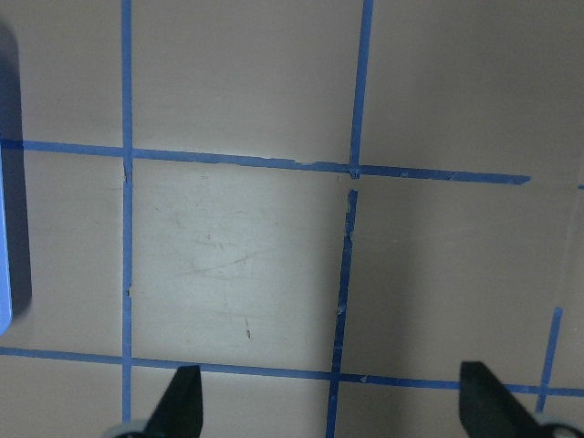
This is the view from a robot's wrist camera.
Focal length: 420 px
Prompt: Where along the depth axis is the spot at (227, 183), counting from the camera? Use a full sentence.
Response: In camera coordinates, the spot at (227, 183) has a depth of 451 millimetres.

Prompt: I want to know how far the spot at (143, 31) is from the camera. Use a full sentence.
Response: The distance from the camera to the spot at (143, 31) is 425 millimetres.

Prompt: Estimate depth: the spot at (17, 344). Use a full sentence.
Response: By my estimate, the spot at (17, 344) is 488 millimetres from the camera.

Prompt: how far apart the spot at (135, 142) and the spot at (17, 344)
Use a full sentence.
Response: The distance from the spot at (135, 142) to the spot at (17, 344) is 276 millimetres.

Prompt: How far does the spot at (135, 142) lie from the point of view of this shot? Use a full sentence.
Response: The scene depth at the spot at (135, 142) is 445 millimetres.

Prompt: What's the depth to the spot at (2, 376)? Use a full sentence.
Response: The spot at (2, 376) lies at roughly 495 millimetres from the camera.

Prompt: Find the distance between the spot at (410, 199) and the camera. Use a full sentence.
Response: From the viewpoint of this photo, the spot at (410, 199) is 452 millimetres away.

